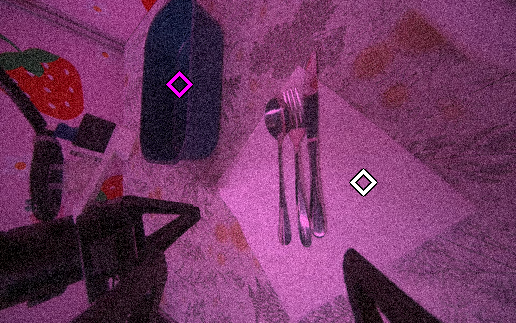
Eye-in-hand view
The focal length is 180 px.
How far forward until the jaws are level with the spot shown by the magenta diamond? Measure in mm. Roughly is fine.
338

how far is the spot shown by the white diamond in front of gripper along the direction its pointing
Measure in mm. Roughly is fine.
79

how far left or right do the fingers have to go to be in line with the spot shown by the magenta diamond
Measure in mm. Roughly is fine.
left by 153

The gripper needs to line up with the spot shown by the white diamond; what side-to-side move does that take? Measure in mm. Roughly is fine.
right by 103

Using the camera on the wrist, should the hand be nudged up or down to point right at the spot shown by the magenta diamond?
up

